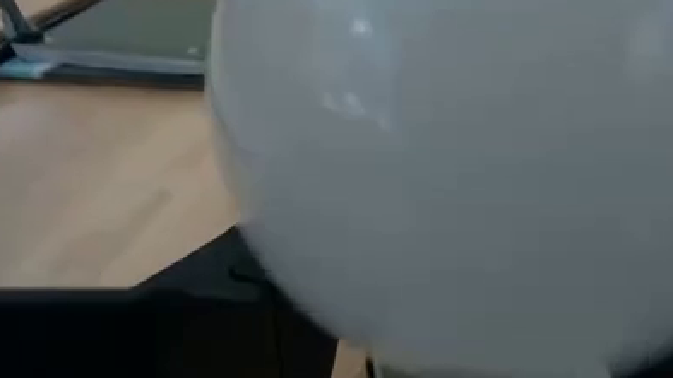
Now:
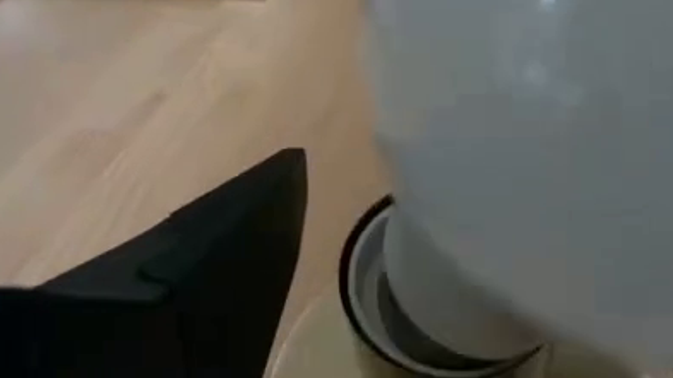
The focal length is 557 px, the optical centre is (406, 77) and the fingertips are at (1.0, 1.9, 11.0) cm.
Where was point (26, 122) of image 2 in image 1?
[31, 221]
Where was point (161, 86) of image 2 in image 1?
[164, 185]
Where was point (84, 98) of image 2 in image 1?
[89, 197]
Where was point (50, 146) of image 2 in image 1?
[54, 244]
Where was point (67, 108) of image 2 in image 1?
[72, 207]
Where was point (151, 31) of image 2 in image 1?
[152, 133]
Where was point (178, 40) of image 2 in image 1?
[178, 141]
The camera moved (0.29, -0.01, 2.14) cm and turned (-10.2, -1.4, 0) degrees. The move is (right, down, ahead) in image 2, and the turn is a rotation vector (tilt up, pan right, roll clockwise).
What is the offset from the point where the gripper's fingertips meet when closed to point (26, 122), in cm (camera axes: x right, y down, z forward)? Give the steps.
Same point in image 1: (31, 221)
Lens distortion: small
Without the rotation = (31, 221) rotated by (10.2, 1.4, 0) degrees = (61, 117)
Disparity in x = 61 - 26 = 35 px
Pixels from centre = 61 - 406 = -345 px
Depth = (focal length × move right - pixels from centre × move ahead) / disparity = (557 × 0.29 - (-345) × 2.14) / 35 = (161.53 - (-738.3)) / 35 = 899.83 / 35 = 25.7 cm
Right of the camera ≈ -17.8 cm
Down from the camera ≈ 2.1 cm
From the fingertips = (right, down, depth) - fingertips = (-17.8, 2.1, 25.7) - (1.0, 1.9, 11.0) = (-18.8, 0.2, 14.7) cm
Between the fingers? no
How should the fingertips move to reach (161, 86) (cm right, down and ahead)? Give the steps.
Same point in image 1: (164, 185)
Lens distortion: small
Without the rotation = (164, 185) rotated by (10.2, 1.4, 0) degrees = (184, 84)
Disparity in x = 184 - 161 = 23 px
Pixels from centre = 184 - 406 = -222 px
Depth = (focal length × move right - pixels from centre × move ahead) / disparity = (557 × 0.29 - (-222) × 2.14) / 23 = (161.53 - (-475.08)) / 23 = 636.61 / 23 = 27.7 cm
Right of the camera = (x - centre x) × depth / focal length = (161 - 406) × 27.7 / 557 = -12.2 cm
Down from the camera = (y - centre y) × depth / focal length = (86 - 77) × 27.7 / 557 = 0.4 cm
From the fingertips = (right, down, depth) - fingertips = (-12.2, 0.4, 27.7) - (1.0, 1.9, 11.0) = (-13.2, -1.5, 16.7) cm
Between the fingers? no
